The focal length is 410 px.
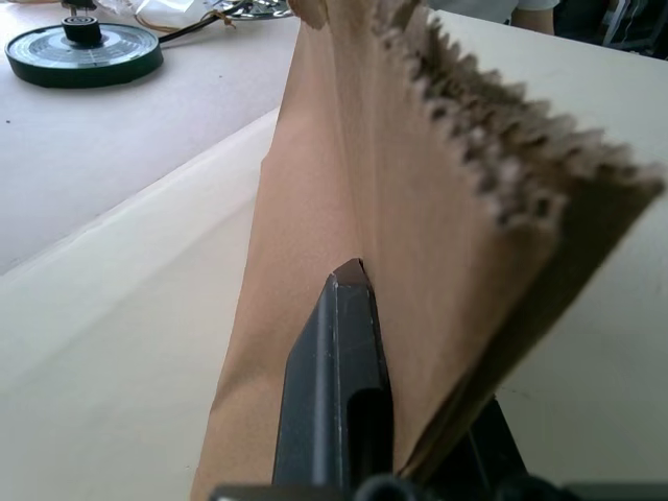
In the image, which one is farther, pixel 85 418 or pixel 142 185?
pixel 142 185

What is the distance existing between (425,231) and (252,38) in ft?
1.402

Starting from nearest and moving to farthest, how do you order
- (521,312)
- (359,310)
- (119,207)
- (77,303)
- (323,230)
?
(521,312)
(359,310)
(323,230)
(77,303)
(119,207)

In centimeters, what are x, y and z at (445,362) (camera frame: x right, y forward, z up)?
(1.7, 6.3, -1.7)

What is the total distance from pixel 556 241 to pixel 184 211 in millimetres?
195

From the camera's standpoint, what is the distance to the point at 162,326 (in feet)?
0.516

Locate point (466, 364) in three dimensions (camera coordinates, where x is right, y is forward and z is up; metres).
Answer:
(0.020, 0.061, -0.017)

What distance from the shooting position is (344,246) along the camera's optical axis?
117 millimetres

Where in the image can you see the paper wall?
(418, 208)

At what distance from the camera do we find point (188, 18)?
0.401 m

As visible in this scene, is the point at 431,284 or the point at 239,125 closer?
the point at 431,284

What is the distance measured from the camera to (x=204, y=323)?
15.7 cm

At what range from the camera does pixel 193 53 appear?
1.243 ft

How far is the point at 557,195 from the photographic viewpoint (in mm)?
46

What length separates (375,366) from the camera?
6.8 centimetres

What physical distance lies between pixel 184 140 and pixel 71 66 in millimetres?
125

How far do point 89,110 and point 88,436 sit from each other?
24.4 cm

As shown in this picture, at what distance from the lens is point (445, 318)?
6.2 cm
